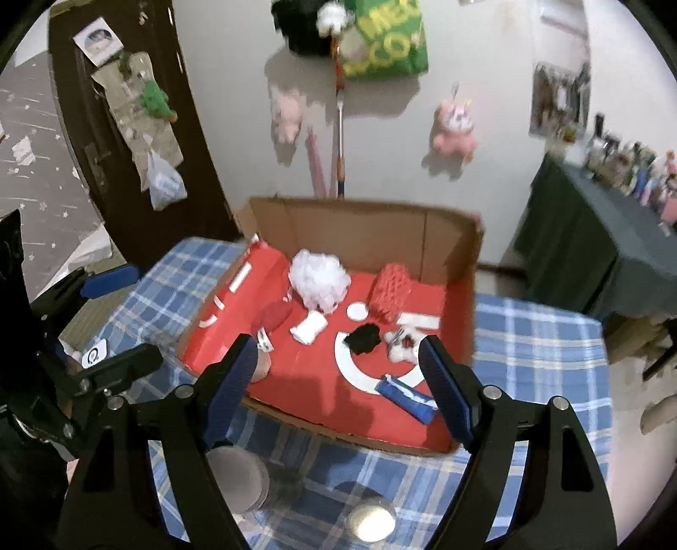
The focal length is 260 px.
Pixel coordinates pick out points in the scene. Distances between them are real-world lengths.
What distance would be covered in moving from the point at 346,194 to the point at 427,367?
52.02 inches

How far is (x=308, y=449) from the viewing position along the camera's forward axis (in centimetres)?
24.7

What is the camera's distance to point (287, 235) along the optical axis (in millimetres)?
436

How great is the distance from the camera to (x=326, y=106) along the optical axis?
1.03 m

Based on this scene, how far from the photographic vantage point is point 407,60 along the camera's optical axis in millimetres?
641

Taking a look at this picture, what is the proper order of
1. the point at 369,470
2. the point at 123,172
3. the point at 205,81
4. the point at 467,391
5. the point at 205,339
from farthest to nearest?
the point at 205,81
the point at 123,172
the point at 205,339
the point at 369,470
the point at 467,391

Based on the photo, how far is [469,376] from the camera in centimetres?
8.0

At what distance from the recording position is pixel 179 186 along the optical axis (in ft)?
3.67

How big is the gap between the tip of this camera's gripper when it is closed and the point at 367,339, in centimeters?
20.3

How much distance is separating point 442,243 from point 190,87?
5.501 ft

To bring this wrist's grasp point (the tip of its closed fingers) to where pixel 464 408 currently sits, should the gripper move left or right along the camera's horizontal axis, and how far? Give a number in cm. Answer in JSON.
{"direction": "right", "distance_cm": 3.9}

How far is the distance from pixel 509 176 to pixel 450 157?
29.0 centimetres

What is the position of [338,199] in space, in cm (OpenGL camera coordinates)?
(0.3, 9.8, -35.6)

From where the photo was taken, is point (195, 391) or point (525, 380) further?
point (525, 380)

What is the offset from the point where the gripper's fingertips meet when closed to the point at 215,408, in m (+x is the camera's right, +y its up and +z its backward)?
(-0.040, -0.009, 0.060)

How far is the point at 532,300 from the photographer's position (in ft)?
2.86

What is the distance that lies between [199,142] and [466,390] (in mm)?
1766

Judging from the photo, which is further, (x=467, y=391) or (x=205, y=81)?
(x=205, y=81)

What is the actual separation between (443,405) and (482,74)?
1140mm

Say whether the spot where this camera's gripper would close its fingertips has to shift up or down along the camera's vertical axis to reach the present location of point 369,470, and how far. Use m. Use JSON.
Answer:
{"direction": "down", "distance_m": 0.183}

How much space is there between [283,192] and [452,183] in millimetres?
951

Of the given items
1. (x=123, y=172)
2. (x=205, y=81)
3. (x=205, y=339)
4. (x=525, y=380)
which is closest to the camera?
(x=525, y=380)

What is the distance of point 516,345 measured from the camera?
0.980ft

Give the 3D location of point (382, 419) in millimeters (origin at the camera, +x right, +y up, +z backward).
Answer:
(54, -173, -265)

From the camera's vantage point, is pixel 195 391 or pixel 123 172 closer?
pixel 195 391

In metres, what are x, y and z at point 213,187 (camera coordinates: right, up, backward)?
(-0.818, 0.551, -1.555)

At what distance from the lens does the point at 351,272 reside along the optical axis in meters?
0.44
